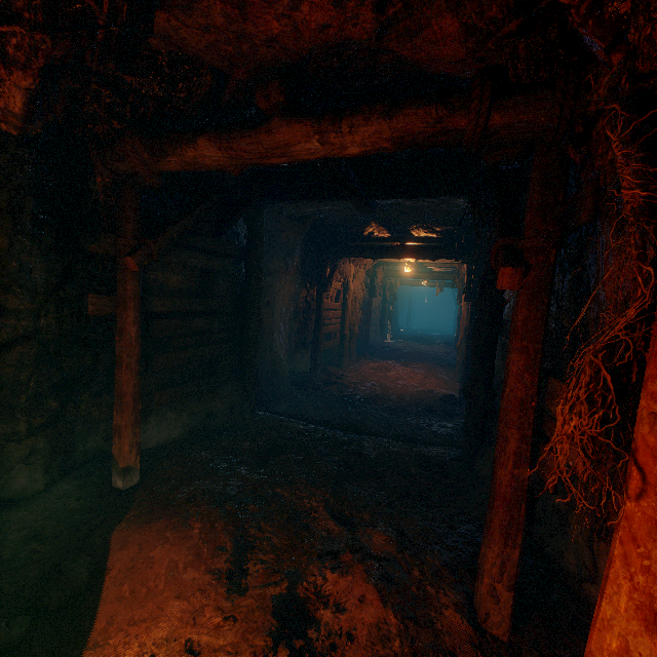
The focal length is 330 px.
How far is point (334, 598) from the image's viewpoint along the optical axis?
2701 mm

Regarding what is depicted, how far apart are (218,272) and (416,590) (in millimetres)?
5196

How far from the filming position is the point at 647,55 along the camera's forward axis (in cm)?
105

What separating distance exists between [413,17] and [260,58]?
4.49 ft

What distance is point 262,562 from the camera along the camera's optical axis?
10.2 feet

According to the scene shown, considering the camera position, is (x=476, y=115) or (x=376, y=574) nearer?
(x=476, y=115)

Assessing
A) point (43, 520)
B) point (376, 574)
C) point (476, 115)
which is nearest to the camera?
point (476, 115)

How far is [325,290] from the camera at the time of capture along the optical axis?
31.2 feet

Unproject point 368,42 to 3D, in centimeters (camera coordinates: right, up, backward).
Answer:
(30, 216, -248)

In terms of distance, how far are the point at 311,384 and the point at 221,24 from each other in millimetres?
8014

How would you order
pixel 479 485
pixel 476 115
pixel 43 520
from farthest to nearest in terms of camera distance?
pixel 479 485 > pixel 43 520 > pixel 476 115

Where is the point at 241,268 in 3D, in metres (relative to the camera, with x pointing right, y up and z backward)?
(-1.74, 1.20, -6.58)

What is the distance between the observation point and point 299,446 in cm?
551

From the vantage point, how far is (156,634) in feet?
8.04

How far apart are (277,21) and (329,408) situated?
257 inches

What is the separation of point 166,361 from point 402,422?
467cm

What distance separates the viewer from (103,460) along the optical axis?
462 centimetres

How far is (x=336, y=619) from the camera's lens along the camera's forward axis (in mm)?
2549

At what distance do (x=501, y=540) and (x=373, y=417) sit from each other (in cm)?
463

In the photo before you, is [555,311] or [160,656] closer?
[160,656]

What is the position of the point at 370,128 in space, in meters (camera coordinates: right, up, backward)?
(0.31, 1.47, -2.41)

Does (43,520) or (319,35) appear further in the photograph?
(43,520)

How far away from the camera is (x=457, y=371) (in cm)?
1091
